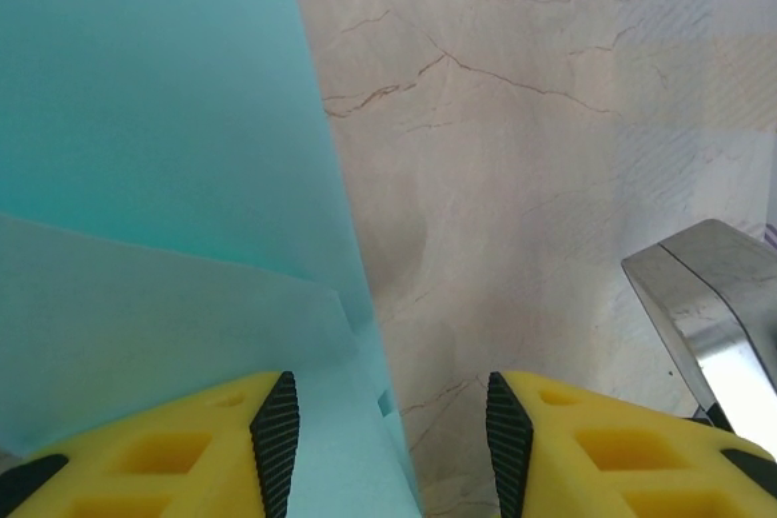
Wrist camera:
how far should the hand go to the side and up or down to be in front of the silver metal bar at x=721, y=325
Answer in a sentence.

The offset is 5.3 centimetres right and 1.7 centimetres up.

